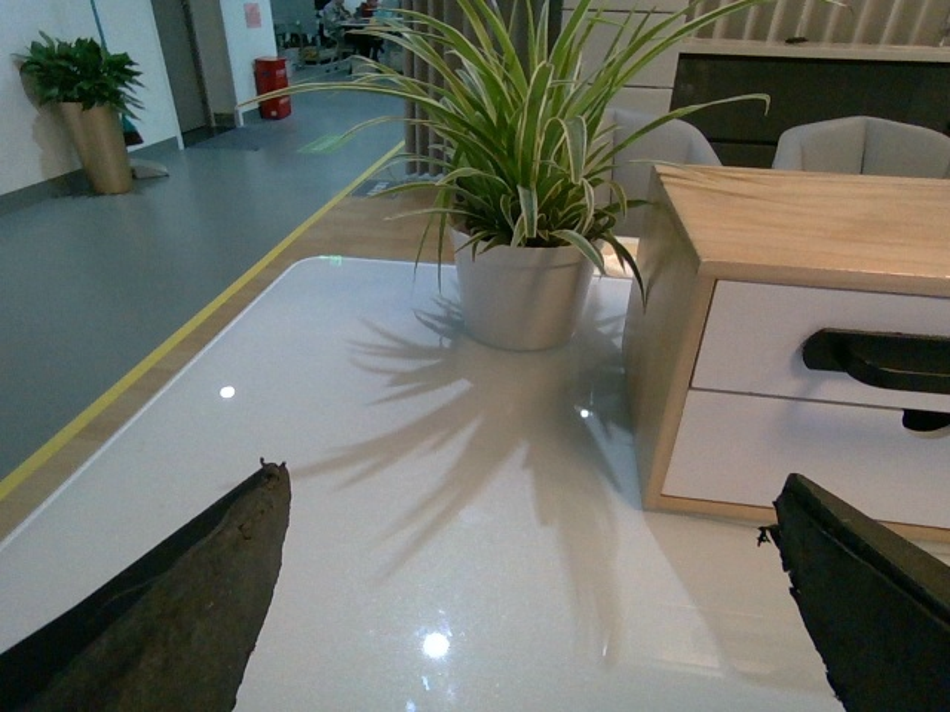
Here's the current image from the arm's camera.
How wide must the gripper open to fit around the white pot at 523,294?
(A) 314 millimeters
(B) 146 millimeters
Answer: B
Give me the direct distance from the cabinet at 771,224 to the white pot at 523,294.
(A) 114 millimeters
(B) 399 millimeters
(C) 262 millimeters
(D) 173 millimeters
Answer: C
